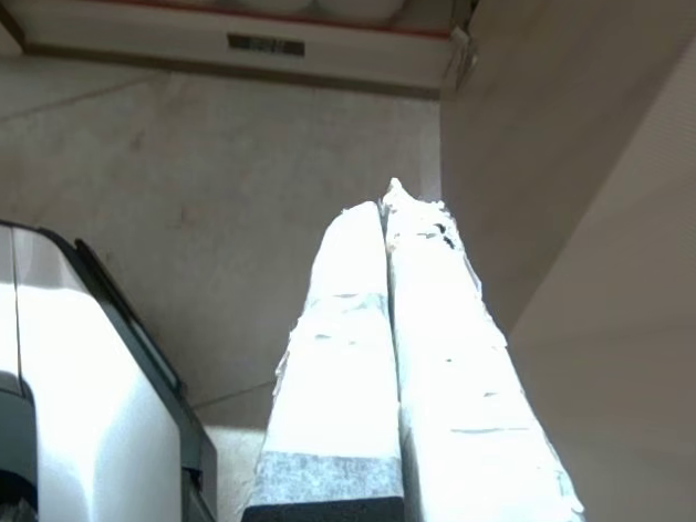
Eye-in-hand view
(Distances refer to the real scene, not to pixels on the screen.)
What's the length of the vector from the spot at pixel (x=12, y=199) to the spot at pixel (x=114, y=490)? The distance of the spot at pixel (x=12, y=199) from the spot at pixel (x=114, y=490) is about 392 millimetres.
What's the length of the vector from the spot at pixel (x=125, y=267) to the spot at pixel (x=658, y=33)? The distance of the spot at pixel (x=125, y=267) from the spot at pixel (x=658, y=33) is about 580 millimetres.
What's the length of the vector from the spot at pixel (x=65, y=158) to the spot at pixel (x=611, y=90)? The distance of the spot at pixel (x=65, y=158) from the spot at pixel (x=611, y=90) is about 597 millimetres.
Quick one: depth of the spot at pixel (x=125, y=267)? The picture puts the spot at pixel (x=125, y=267) at a depth of 705 millimetres.
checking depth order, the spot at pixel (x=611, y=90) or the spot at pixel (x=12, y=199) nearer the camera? The nearer to the camera, of the spot at pixel (x=611, y=90) and the spot at pixel (x=12, y=199), is the spot at pixel (x=611, y=90).
